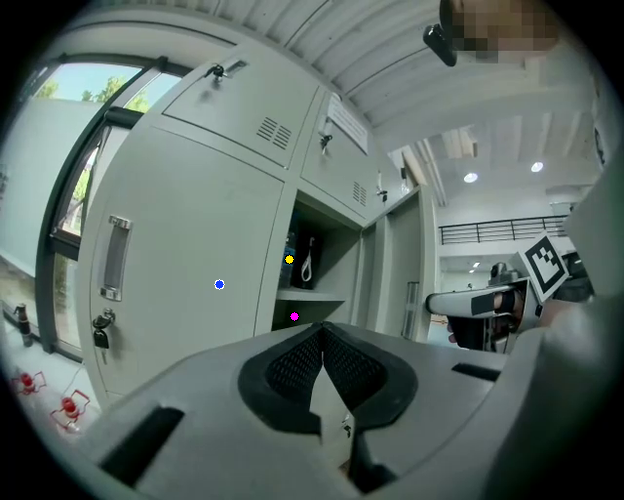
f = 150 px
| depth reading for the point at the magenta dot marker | 0.62 m. |
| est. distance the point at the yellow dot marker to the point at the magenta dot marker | 0.35 m. |
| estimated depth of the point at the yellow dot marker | 0.39 m. |
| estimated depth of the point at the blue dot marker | 0.19 m. |
